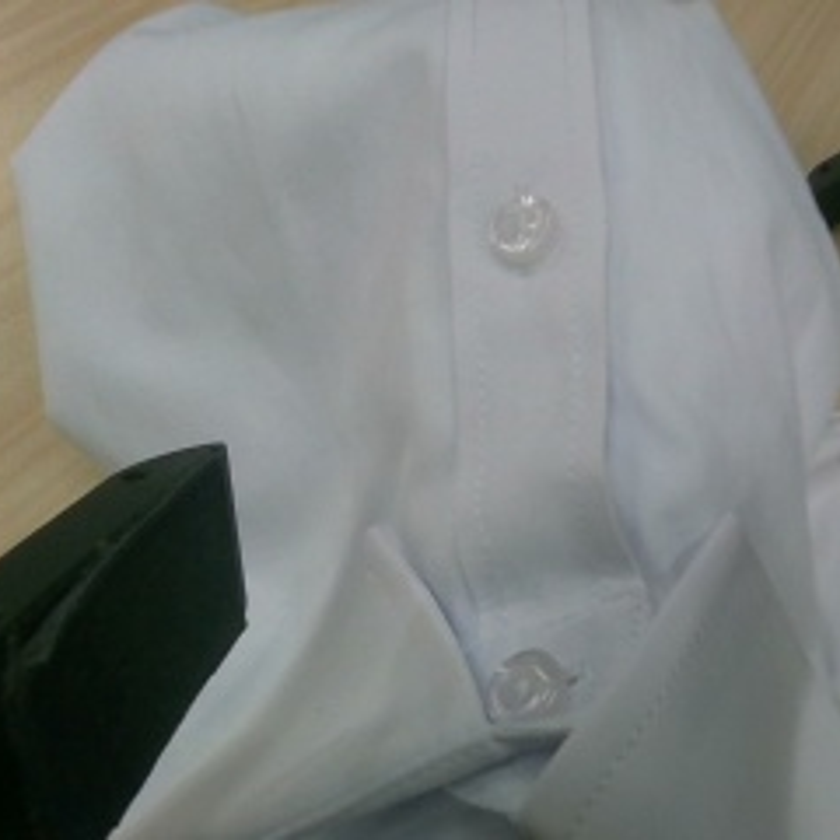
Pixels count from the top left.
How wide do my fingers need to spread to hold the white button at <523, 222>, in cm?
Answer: 1.1 centimeters
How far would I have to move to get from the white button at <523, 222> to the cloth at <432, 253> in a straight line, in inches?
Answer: 0.6 inches
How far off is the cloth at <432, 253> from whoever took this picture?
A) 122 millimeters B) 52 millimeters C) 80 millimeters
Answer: A
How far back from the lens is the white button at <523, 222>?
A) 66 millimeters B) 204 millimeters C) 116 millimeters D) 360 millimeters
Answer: C
